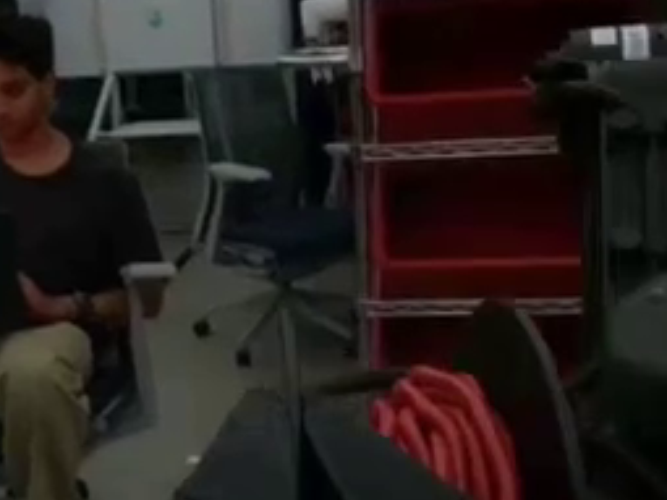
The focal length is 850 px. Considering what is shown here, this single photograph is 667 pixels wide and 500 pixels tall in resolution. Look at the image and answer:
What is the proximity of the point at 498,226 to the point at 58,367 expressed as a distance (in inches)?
36.91

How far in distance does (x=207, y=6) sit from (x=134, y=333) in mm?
3156

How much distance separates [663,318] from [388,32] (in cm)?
160.8

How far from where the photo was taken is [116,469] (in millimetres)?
2311

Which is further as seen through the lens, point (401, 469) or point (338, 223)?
point (338, 223)

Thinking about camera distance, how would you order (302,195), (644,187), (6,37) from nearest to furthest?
(644,187)
(6,37)
(302,195)

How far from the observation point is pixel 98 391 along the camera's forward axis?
5.754ft

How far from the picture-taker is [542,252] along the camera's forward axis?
1777 mm

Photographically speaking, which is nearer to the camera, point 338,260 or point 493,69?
point 493,69

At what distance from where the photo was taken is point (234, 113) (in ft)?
10.979

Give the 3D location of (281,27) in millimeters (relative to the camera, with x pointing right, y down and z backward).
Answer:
(-292, -1189, -4592)

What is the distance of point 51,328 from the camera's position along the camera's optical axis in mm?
1498

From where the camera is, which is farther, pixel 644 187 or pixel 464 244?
pixel 464 244

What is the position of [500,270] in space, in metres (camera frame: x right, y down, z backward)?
(0.321, 0.043, -1.707)

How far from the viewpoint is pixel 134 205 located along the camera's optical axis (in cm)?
181.5

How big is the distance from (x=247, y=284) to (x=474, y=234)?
6.616ft

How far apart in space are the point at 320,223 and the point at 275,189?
22.5cm

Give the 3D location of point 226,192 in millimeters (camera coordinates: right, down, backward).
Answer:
(-384, -201, -2977)

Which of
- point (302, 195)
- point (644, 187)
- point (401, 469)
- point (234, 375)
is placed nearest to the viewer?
point (401, 469)

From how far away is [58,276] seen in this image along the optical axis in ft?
5.532

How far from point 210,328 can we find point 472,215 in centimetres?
174.4

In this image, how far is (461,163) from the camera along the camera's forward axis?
5.923 ft

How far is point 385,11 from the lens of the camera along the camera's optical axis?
1.759 metres
